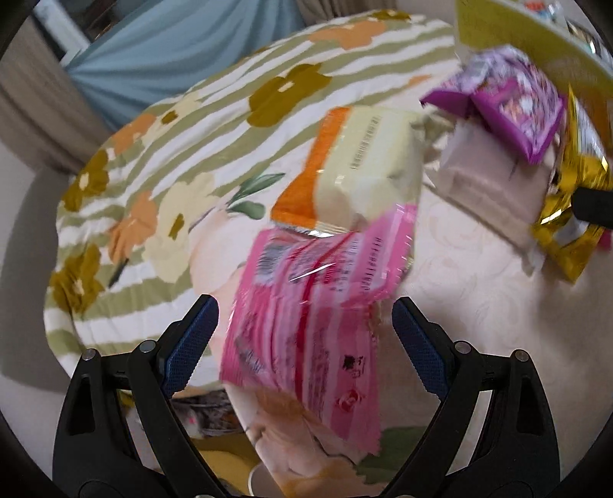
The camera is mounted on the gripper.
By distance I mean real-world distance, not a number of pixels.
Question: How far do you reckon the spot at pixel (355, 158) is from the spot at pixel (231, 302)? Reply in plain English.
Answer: A string stretched from the spot at pixel (355, 158) to the spot at pixel (231, 302) would measure 0.133 m.

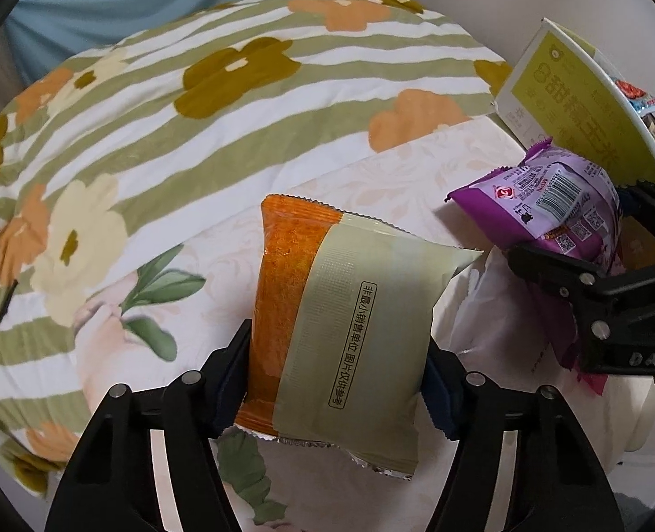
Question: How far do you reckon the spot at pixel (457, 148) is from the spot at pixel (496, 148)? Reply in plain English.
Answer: A string stretched from the spot at pixel (457, 148) to the spot at pixel (496, 148) would measure 0.045 m.

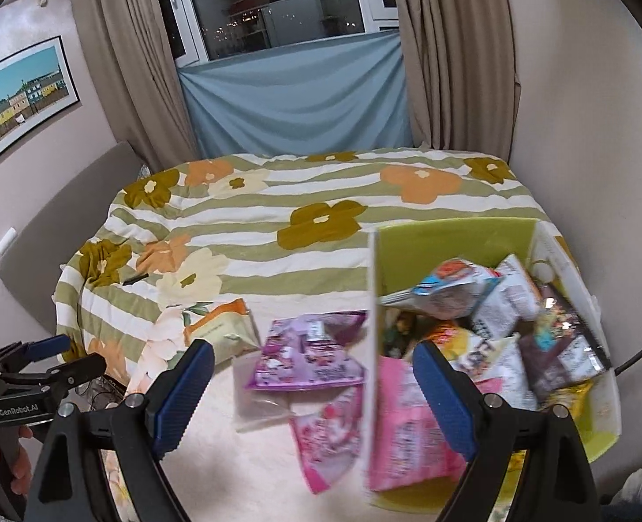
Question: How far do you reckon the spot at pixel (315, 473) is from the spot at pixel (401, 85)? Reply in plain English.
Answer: A string stretched from the spot at pixel (315, 473) to the spot at pixel (401, 85) would measure 1.532 m.

